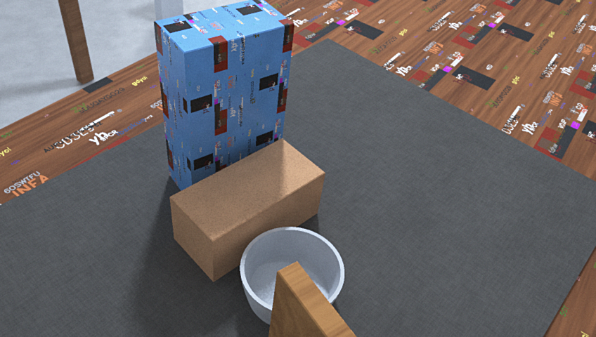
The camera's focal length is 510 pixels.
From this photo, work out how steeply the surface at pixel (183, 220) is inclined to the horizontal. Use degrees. 90
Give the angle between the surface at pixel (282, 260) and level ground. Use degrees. 1
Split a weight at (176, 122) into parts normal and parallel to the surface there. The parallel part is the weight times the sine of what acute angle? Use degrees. 90
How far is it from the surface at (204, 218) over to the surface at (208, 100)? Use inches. 4
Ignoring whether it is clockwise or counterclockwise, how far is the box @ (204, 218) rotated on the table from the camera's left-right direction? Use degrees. 43
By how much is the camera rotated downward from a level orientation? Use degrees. 44
